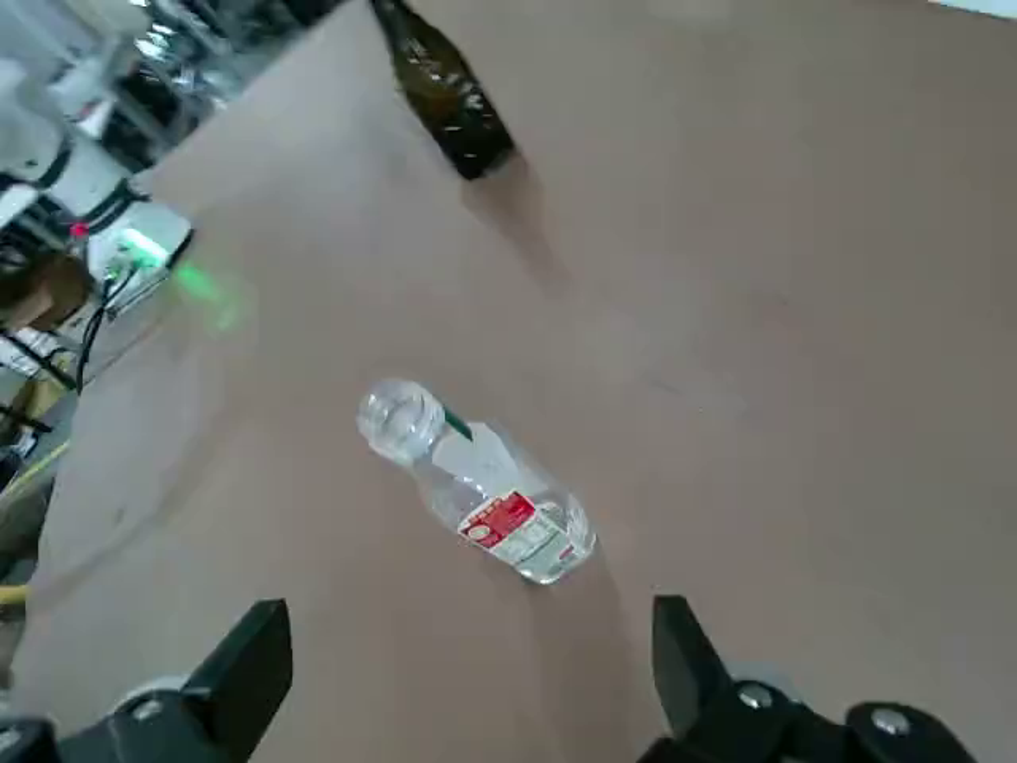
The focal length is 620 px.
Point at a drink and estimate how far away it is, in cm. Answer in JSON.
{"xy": [482, 485], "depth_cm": 35.1}
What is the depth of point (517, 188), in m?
0.729
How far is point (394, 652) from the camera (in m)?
0.470
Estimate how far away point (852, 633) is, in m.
0.333
